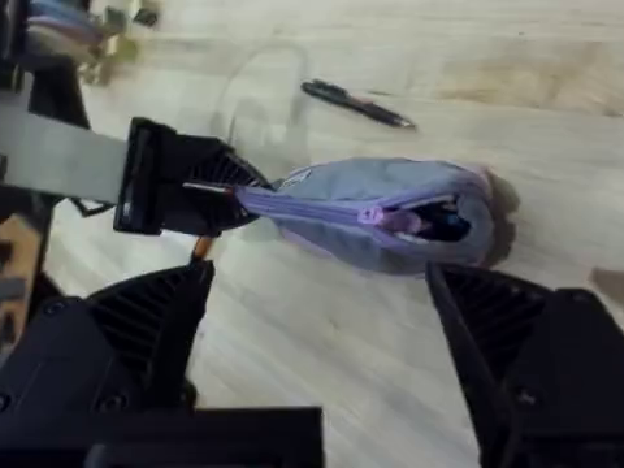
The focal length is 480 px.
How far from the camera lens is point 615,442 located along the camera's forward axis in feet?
0.323

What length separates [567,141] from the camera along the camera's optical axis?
30.7cm

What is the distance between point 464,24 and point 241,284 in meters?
0.342

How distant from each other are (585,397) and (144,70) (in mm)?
790

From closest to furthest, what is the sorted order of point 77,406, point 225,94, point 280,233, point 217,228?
point 77,406 < point 217,228 < point 280,233 < point 225,94

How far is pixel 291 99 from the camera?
503mm

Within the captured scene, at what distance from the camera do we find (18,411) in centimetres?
10.7

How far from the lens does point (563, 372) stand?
0.369ft

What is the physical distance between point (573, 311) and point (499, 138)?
234 millimetres

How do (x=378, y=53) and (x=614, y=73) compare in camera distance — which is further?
(x=378, y=53)

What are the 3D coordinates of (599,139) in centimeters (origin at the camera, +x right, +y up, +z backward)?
(17.9, 5.9, -29.3)

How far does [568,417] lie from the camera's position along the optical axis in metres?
0.101

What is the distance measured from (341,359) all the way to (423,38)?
28.5 centimetres

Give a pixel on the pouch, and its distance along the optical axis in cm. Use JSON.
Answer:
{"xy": [369, 215], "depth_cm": 29.2}

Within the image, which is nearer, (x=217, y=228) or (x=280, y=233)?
(x=217, y=228)

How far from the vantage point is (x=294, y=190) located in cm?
35.8

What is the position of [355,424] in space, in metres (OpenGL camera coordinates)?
(0.037, -0.163, -0.409)

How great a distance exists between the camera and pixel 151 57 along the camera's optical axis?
29.46 inches
